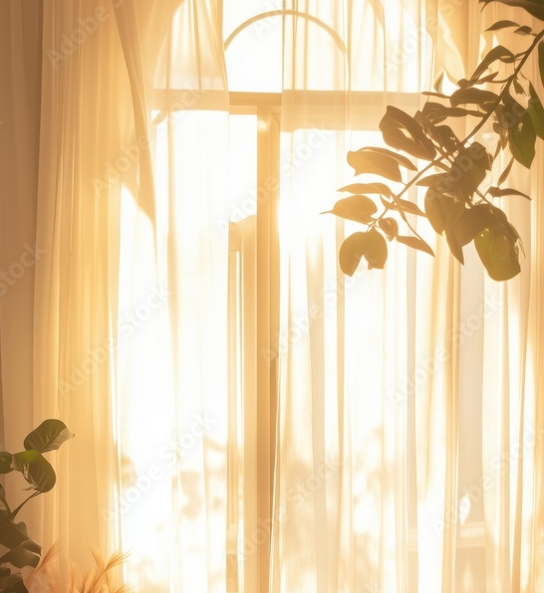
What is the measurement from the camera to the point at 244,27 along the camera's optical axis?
4.01 metres

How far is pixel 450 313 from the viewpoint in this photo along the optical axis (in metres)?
3.69

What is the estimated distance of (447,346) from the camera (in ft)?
12.1

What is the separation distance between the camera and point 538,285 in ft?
12.2

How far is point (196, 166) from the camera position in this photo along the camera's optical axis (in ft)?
12.3

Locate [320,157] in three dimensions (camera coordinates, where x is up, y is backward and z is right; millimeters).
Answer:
(506, -3764, 177)

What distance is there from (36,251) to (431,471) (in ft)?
5.28

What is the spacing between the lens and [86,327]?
3.66 meters

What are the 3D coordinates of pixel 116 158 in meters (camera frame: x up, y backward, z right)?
(0.49, -3.74, -0.56)

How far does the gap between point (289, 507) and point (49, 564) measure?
2.77ft

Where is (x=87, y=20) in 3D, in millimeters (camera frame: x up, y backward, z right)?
(993, -3785, -663)

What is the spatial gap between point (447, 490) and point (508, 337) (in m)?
0.59

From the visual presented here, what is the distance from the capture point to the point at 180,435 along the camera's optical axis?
3.61 m

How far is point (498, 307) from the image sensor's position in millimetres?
3708

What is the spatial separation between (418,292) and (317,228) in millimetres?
438

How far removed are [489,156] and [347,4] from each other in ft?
10.2

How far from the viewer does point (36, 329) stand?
3.62 meters

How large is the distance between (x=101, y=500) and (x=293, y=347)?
860 millimetres
